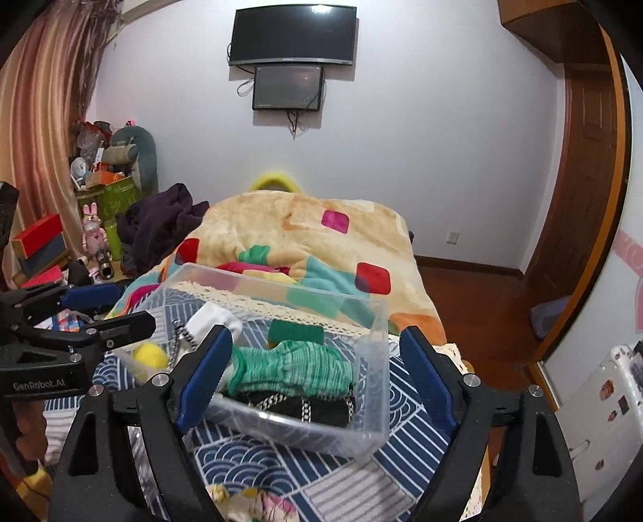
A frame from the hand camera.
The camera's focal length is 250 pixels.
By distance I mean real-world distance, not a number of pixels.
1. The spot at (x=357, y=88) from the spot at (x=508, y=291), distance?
Approx. 182.8 cm
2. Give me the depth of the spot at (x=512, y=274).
Approx. 169.4 cm
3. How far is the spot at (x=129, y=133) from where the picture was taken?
Approx. 119.3 cm
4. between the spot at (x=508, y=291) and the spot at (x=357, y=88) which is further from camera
The spot at (x=508, y=291)
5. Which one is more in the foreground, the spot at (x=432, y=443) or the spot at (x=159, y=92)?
The spot at (x=432, y=443)
